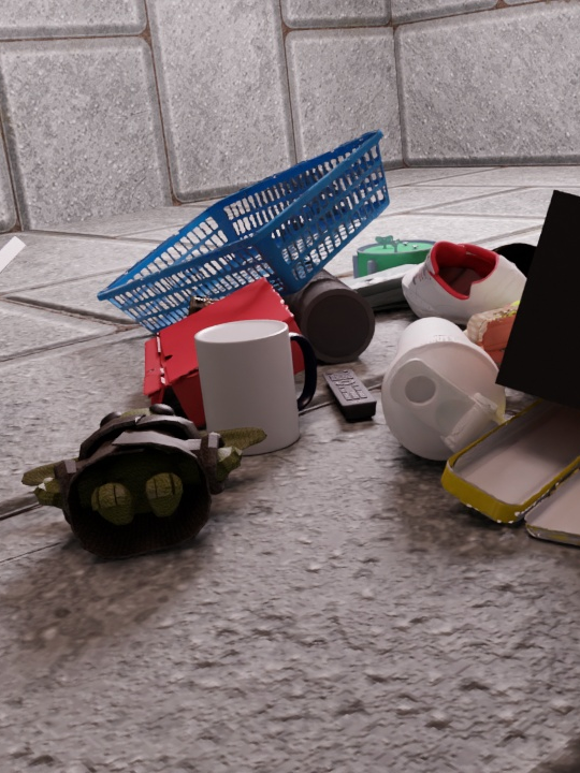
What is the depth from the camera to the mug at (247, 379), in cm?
84.4
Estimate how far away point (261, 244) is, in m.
1.183
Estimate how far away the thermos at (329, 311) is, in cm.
116.6
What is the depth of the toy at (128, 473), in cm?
68.7
